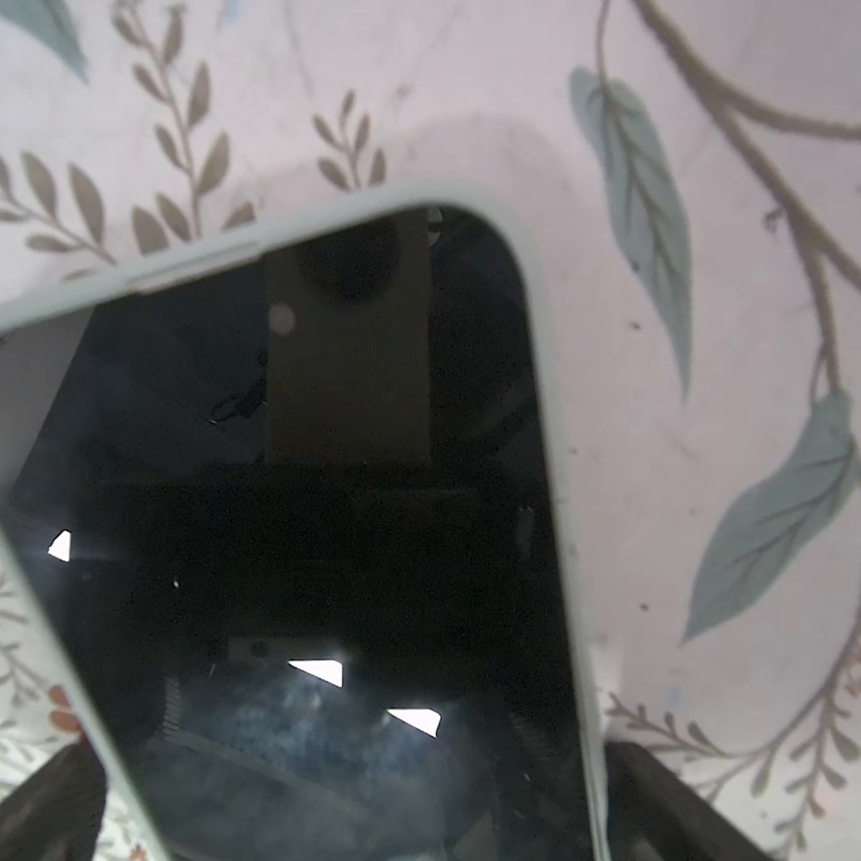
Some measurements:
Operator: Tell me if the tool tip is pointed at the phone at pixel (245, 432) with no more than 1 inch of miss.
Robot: nope
